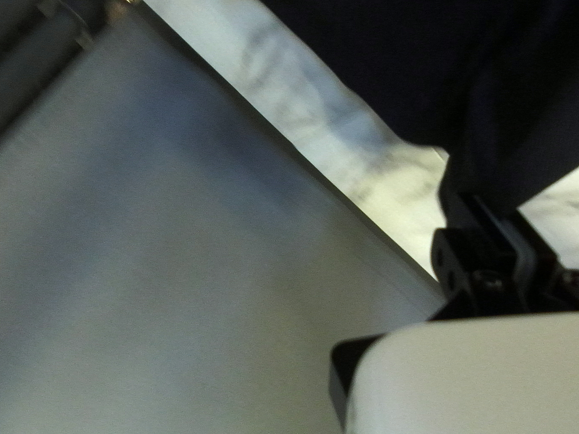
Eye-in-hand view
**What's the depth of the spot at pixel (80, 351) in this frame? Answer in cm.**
22.4 centimeters

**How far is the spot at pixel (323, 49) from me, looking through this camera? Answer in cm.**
22.5 centimeters

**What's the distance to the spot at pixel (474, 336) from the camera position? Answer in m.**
0.078 meters

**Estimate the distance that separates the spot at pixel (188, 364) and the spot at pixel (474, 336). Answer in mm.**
209 millimeters

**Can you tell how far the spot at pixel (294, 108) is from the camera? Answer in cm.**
28.0 centimeters

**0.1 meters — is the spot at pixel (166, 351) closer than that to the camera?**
no

